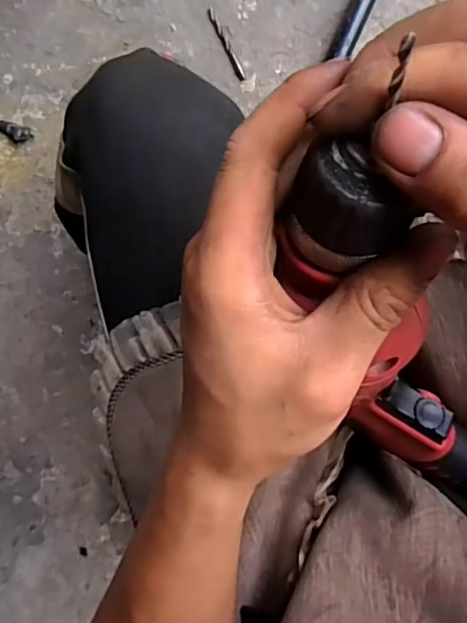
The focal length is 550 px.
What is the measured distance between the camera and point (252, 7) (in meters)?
0.738

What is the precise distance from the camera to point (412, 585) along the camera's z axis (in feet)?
1.034

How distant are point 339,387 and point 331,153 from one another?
2.88 inches

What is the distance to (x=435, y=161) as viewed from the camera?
12.8 cm

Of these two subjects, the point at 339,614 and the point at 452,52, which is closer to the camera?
the point at 452,52

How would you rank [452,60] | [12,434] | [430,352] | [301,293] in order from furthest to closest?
[12,434] > [430,352] > [301,293] > [452,60]

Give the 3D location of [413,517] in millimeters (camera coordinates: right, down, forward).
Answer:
(100, 111, 318)

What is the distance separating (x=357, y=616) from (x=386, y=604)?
0.89 inches

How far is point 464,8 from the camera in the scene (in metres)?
0.148

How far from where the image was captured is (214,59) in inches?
29.93

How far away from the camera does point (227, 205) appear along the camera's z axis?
0.168 meters

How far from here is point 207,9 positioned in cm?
74.3

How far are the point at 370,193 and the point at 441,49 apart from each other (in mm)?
40

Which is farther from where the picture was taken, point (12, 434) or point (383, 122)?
point (12, 434)

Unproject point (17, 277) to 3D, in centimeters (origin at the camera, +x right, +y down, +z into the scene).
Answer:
(-33.0, -5.7, 86.7)

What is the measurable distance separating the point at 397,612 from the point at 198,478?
16.9cm

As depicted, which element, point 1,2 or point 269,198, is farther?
point 1,2

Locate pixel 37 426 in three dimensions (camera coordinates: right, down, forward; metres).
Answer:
(-0.300, 0.171, 0.905)

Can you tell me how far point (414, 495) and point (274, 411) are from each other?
0.185 meters

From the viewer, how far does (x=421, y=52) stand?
12.8 centimetres

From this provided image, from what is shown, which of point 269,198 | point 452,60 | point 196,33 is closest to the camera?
point 452,60

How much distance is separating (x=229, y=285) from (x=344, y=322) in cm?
3.9

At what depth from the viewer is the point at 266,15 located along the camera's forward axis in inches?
29.11
